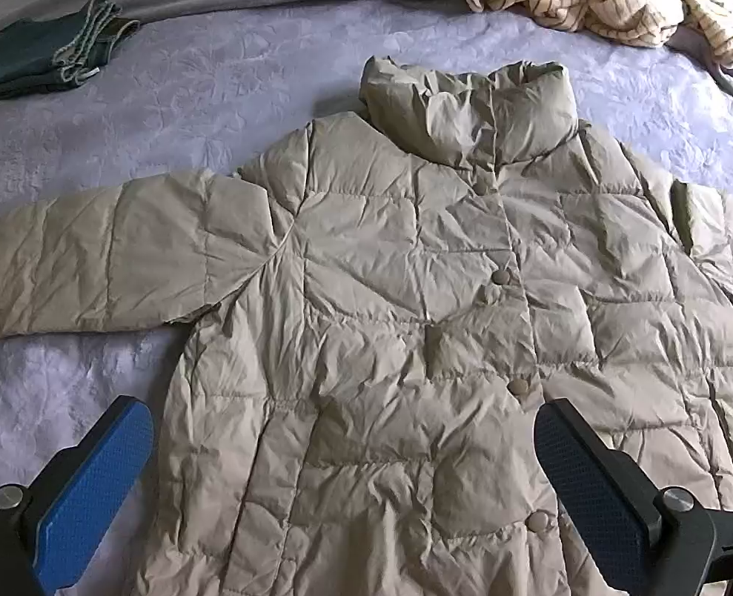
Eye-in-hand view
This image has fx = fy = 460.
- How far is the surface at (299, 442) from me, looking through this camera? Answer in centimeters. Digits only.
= 29.6
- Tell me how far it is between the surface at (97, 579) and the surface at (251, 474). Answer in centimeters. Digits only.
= 17.0
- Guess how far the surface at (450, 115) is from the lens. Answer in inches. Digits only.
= 17.1
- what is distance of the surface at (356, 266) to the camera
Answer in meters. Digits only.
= 0.369
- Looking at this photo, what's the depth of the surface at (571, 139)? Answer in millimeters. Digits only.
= 434
